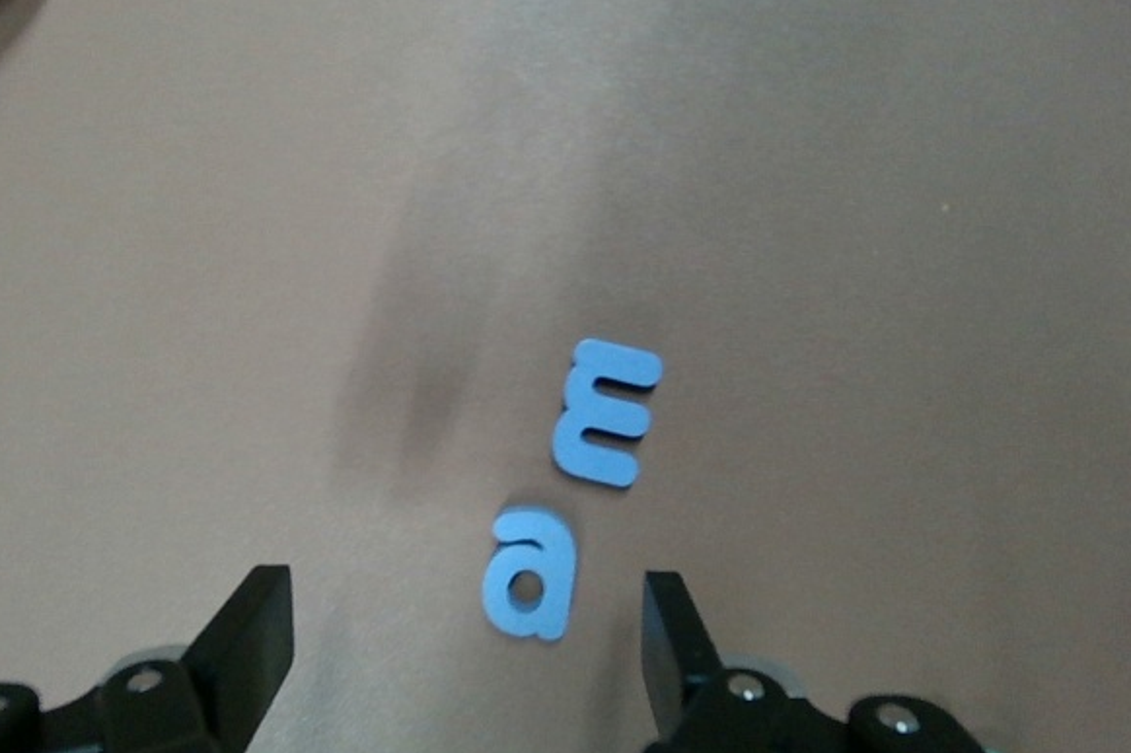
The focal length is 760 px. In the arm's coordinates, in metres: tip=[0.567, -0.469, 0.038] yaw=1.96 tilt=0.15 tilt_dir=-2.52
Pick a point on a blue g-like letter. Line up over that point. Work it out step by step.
Blue g-like letter: pixel (536, 539)
Going straight down, the gripper lands at: (481, 576)
Offset right in the image ≈ 0.015 m
Offset up in the image ≈ 0.010 m
Image right, in the arm's axes = (cos(yaw), sin(yaw)) = (cos(1.96), sin(1.96)) = (-0.379, 0.925)
Image up, in the arm's axes = (-sin(yaw), cos(yaw)) = (-0.925, -0.379)
Move = offset right * image right + offset up * image up = 0.015 * (-0.379, 0.925) + 0.010 * (-0.925, -0.379) = (-0.015, 0.010) m
Goal = tip + move = (0.567, -0.469) + (-0.015, 0.010) = (0.552, -0.459) m
Length of the move = sqrt((-0.015)^2 + 0.010^2) = 0.018 m
Lined up before moving (within 0.02 m)? 0.018 < 0.02, so yes
